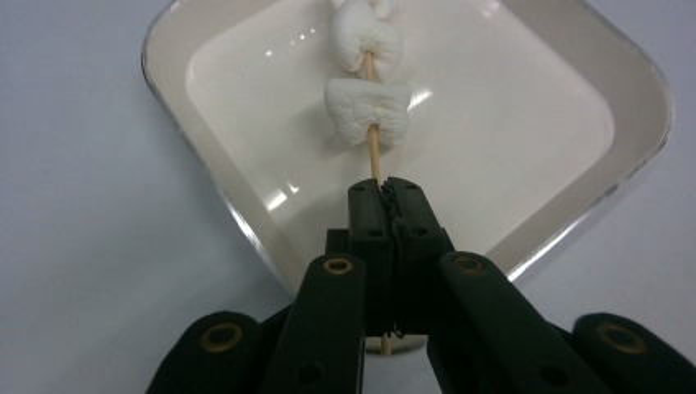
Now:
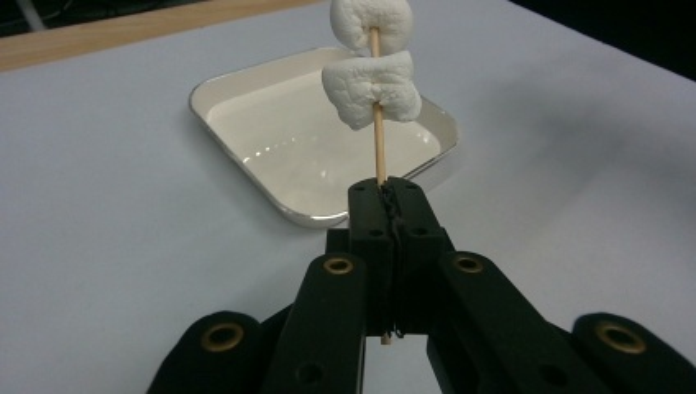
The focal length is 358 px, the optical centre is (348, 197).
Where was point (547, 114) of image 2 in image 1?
out of view
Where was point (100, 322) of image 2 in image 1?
out of view
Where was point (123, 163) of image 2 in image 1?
[62, 184]
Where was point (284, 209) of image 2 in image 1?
hidden
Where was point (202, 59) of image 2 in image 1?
out of view
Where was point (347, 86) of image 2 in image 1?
moved
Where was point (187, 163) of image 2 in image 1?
[161, 180]
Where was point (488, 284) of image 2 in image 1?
on the gripper
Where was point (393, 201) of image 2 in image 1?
on the gripper
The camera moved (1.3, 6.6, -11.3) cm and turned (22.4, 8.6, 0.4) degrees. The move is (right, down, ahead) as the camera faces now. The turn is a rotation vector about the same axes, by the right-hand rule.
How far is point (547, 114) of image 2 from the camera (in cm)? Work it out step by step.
Same point in image 1: out of view, so can't triangulate
Depth by eye: about 32.2 cm
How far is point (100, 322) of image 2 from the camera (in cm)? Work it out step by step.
Same point in image 1: out of view, so can't triangulate
Depth by eye: about 16.0 cm
